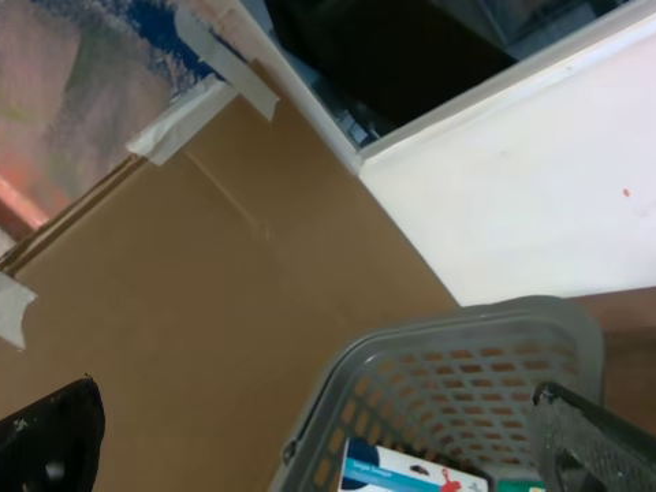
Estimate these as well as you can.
| nearest pick (the surface at 309,181, the surface at 496,118) | the surface at 496,118 |
| depth at the surface at 204,32 | 58.5 cm |
| nearer of the surface at 256,211 and the surface at 94,410 | the surface at 94,410 |
| depth of the surface at 38,228 | 43.0 cm |
| distance from camera to the surface at 167,138 | 53.0 cm |
| dist the surface at 309,181 to the surface at 204,32 | 25.1 cm |
